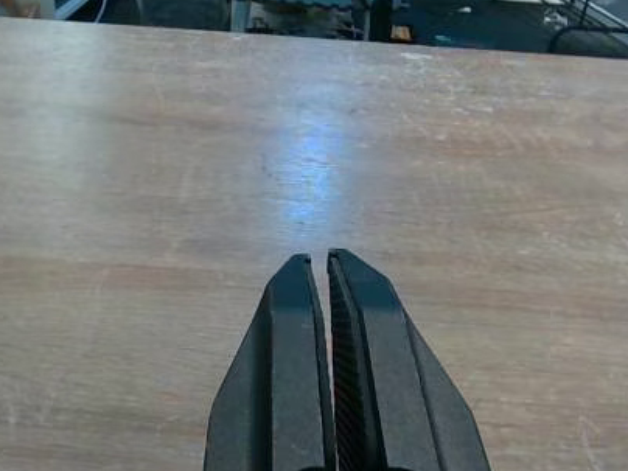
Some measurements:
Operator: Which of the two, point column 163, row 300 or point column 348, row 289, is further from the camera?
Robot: Point column 163, row 300.
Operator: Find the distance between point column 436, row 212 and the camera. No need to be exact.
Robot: 36 cm.
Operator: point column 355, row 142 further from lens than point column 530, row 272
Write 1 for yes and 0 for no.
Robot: 1
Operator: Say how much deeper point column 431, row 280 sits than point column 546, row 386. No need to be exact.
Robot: 5 cm.
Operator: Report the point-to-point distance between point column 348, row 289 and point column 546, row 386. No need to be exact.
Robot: 19 cm.
